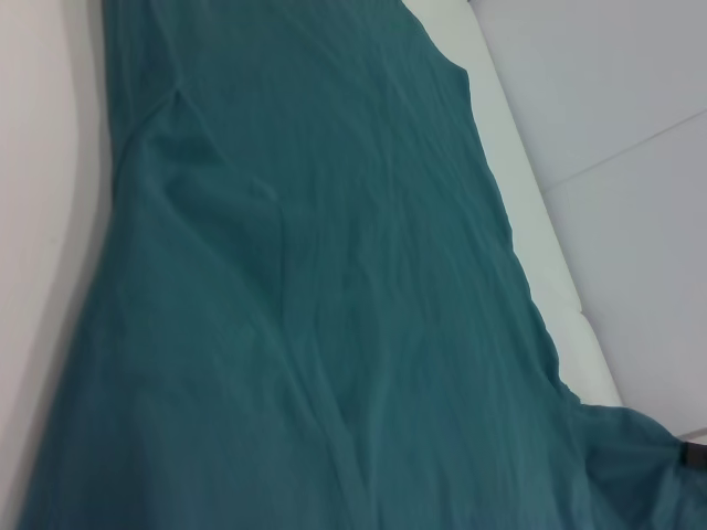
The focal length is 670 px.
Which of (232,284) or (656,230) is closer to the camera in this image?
(232,284)

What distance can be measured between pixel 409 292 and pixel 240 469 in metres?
0.214

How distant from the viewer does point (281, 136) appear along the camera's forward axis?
37.0cm

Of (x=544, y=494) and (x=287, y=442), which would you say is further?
(x=544, y=494)

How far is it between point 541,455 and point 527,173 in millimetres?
526

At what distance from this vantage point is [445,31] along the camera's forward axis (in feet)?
2.844

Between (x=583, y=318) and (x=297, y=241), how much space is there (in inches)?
24.43

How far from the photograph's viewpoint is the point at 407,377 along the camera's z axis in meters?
0.374

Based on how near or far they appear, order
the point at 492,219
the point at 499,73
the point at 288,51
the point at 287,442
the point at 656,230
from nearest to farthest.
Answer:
1. the point at 287,442
2. the point at 288,51
3. the point at 492,219
4. the point at 656,230
5. the point at 499,73

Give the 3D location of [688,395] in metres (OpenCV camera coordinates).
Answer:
(0.395, 0.146, 0.783)

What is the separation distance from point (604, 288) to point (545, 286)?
0.171 metres

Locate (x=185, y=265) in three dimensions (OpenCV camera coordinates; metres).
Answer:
(-0.060, -0.001, 0.251)

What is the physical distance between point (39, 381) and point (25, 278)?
32mm

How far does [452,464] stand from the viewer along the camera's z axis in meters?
0.376

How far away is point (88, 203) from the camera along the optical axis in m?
0.236

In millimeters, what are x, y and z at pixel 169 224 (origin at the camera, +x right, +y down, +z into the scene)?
(-66, -17, 251)

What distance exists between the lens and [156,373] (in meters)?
0.217

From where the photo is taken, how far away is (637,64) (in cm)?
91.9

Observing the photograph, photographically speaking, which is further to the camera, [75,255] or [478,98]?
[478,98]

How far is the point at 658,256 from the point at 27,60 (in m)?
0.785

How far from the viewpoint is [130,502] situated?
188 mm

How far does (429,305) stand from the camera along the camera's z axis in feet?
1.452

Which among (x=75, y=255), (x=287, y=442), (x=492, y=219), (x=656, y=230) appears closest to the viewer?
(x=75, y=255)
